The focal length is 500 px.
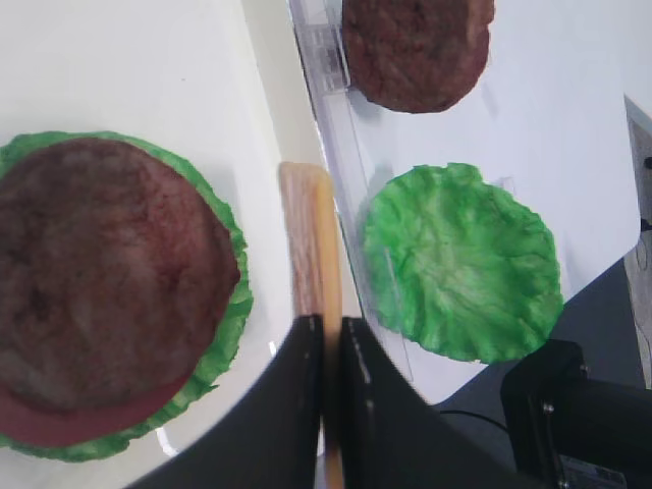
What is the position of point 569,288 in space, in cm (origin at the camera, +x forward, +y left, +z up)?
(45.2, -21.8, -6.0)

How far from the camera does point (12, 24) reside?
7.52 inches

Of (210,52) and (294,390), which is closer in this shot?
(294,390)

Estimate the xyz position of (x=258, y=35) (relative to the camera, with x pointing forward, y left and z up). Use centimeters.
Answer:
(25.1, 3.5, 9.4)

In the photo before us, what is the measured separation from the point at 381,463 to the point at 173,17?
22.1cm

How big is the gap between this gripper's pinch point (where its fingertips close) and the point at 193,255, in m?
0.09

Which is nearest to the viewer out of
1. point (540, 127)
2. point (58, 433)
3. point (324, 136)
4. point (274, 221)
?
point (58, 433)

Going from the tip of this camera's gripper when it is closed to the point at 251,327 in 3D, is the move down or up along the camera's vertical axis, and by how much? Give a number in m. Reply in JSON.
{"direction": "down", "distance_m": 0.025}

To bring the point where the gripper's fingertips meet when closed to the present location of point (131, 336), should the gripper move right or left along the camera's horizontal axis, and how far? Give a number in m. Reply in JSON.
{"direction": "left", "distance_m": 0.068}

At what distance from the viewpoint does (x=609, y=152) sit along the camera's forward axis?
50.3cm

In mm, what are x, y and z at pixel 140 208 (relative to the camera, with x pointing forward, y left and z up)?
(177, 66, 5)

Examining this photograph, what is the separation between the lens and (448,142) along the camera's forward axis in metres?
0.36

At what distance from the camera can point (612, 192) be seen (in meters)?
0.51

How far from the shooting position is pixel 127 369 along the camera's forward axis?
17.1 centimetres

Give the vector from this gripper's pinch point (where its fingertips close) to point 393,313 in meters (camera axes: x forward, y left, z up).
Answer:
(0.169, -0.038, -0.025)

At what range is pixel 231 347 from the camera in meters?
0.22

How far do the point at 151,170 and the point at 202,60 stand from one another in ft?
0.27

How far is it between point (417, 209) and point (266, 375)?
0.683 feet

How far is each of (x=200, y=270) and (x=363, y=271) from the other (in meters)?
0.12

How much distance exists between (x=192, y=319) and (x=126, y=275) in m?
0.03

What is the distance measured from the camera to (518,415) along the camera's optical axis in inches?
15.90

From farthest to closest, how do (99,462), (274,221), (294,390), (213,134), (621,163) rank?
(621,163) > (274,221) > (213,134) > (99,462) > (294,390)

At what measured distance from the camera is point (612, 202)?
19.84 inches

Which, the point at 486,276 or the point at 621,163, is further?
the point at 621,163

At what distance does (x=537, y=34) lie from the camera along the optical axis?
0.43m

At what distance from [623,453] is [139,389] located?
0.34 metres

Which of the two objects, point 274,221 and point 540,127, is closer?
point 274,221
